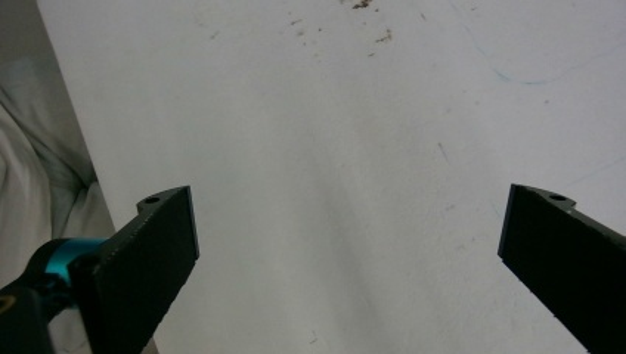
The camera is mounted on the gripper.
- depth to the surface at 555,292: 3 inches
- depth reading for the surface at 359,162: 9 inches
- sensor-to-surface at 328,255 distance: 9 inches
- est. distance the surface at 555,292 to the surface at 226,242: 8 inches
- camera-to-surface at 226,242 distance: 9 inches
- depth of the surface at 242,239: 9 inches
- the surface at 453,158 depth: 9 inches
